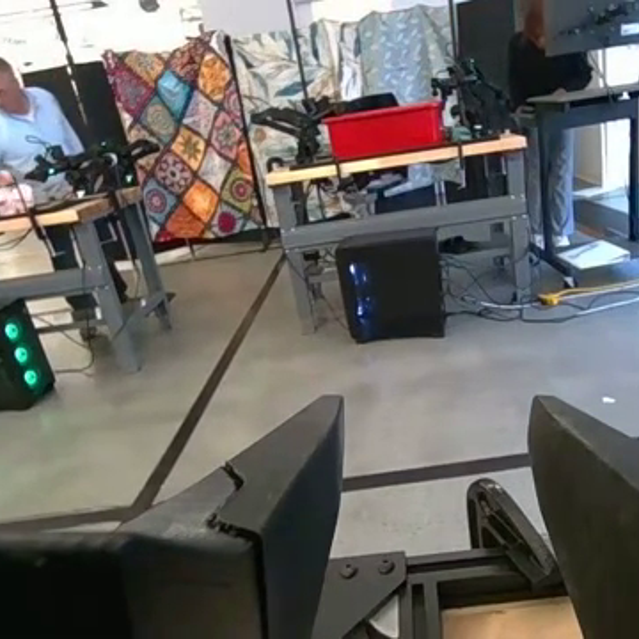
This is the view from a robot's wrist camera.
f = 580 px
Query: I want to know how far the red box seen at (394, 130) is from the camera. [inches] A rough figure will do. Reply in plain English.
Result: In camera coordinates, the red box seen at (394, 130) has a depth of 105 inches.
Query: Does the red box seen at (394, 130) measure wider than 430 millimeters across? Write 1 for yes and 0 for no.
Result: 0
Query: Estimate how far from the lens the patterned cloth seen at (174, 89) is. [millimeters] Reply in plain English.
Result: Measured from the camera, the patterned cloth seen at (174, 89) is 4643 millimeters away.
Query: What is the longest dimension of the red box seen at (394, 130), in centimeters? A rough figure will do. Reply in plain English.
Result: In the real world, the longest dimension of the red box seen at (394, 130) is about 52 centimeters.
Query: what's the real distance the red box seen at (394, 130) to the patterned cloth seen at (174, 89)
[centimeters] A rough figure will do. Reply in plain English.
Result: Going straight from the red box seen at (394, 130) to the patterned cloth seen at (174, 89) covers 284 centimeters.
